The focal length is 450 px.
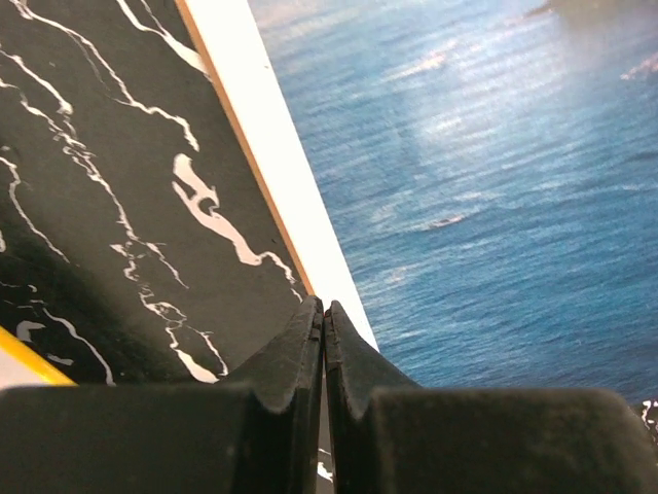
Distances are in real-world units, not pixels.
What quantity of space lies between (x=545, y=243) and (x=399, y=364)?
0.275 ft

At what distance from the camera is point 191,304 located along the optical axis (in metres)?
0.191

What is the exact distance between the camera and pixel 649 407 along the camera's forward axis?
0.229 meters

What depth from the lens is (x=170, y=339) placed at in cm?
20.1

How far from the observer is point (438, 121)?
151 millimetres

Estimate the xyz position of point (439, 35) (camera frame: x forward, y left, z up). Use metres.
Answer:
(0.137, -0.034, 0.065)

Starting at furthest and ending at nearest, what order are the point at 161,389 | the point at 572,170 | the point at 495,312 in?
the point at 495,312, the point at 572,170, the point at 161,389

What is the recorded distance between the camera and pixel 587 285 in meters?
0.185

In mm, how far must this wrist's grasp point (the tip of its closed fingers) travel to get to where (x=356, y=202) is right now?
41

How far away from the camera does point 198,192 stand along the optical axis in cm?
16.6

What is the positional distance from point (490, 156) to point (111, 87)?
131mm

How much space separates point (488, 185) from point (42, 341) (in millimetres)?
204

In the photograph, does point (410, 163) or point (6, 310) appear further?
point (6, 310)

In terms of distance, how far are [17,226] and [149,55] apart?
8.8cm

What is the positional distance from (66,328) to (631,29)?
24.3 centimetres

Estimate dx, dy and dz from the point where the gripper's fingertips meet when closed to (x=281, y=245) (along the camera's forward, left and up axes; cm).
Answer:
(2.8, 1.7, 2.0)

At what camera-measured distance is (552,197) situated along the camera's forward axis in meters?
0.165

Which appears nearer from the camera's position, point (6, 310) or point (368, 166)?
point (368, 166)

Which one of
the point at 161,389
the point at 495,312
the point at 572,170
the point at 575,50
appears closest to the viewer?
the point at 161,389

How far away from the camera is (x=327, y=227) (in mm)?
171

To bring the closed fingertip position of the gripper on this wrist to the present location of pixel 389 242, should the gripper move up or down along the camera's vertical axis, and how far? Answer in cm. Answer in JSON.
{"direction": "up", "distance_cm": 2.1}

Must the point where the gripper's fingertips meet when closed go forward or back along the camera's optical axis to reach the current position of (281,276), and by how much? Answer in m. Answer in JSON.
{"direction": "forward", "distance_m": 0.036}

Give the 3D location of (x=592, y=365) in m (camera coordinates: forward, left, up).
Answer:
(0.208, -0.125, -0.056)

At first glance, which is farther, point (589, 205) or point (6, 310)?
point (6, 310)

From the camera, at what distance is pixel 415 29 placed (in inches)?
5.37

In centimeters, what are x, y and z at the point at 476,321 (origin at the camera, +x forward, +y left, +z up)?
(19.3, -6.5, -3.3)

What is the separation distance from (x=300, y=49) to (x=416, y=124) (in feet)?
0.148
